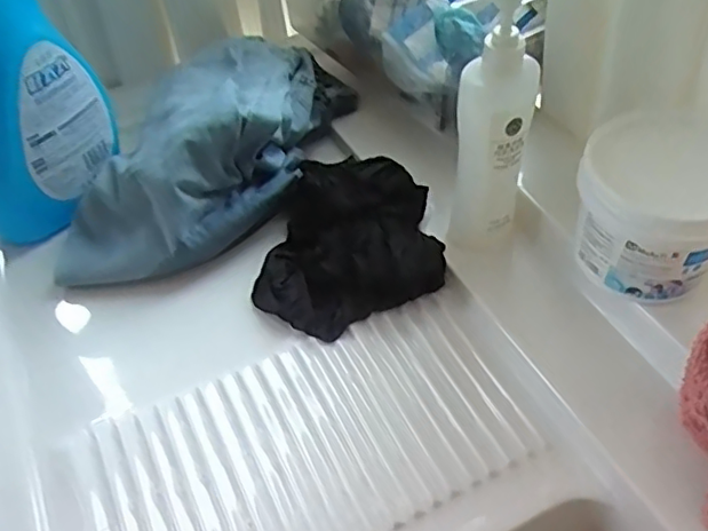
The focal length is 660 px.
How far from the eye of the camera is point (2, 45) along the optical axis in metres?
0.59

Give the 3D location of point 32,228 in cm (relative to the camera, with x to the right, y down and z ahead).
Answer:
(-32.9, -3.7, 70.3)

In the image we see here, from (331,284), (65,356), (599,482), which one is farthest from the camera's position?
(65,356)

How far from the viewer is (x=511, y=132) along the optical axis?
20.65 inches

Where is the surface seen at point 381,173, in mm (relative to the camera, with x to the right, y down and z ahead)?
(28, -89, 651)

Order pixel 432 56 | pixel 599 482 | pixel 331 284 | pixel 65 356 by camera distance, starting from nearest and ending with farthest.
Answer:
pixel 599 482
pixel 331 284
pixel 432 56
pixel 65 356

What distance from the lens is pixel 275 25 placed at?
886 mm

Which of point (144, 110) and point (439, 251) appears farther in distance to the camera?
point (144, 110)

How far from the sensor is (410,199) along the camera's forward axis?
632 mm

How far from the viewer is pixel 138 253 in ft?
2.06

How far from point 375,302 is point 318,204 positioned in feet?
0.39

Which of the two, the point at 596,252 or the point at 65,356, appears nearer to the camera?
the point at 596,252

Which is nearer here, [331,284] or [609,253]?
[609,253]

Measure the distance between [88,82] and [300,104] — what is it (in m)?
0.21

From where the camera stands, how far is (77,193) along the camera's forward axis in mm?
692

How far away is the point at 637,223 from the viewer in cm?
44.8

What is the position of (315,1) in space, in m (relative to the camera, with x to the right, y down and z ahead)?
(-0.048, -0.335, 0.867)

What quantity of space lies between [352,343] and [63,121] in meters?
0.35

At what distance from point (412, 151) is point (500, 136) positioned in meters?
0.29

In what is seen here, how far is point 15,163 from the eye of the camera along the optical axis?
2.100ft

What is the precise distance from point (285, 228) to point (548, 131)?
0.31 m

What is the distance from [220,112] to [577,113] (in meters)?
0.37

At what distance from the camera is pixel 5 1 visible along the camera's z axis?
0.58 meters
